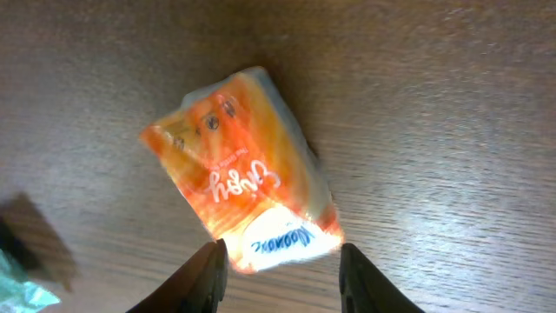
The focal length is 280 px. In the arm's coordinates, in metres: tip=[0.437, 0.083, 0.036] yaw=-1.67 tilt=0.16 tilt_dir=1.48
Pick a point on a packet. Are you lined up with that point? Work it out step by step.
Packet: at (228, 143)
Going straight down, the gripper lands at: (290, 189)
Error right in the image ≈ -0.020 m
Error up in the image ≈ 0.032 m
Image right, in the arm's axes = (cos(yaw), sin(yaw)) = (cos(-1.67), sin(-1.67)) = (-0.099, -0.995)
Image up, in the arm's axes = (-sin(yaw), cos(yaw)) = (0.995, -0.099)
Move = error right * image right + error up * image up = -0.020 * (-0.099, -0.995) + 0.032 * (0.995, -0.099) = (0.034, 0.017) m
New position = tip + move = (0.437, 0.083) + (0.034, 0.017) = (0.471, 0.100) m
Distance to move = sqrt(0.034^2 + 0.017^2) = 0.038 m
Lined up (within 0.02 m)? 0.038 >= 0.02, so no
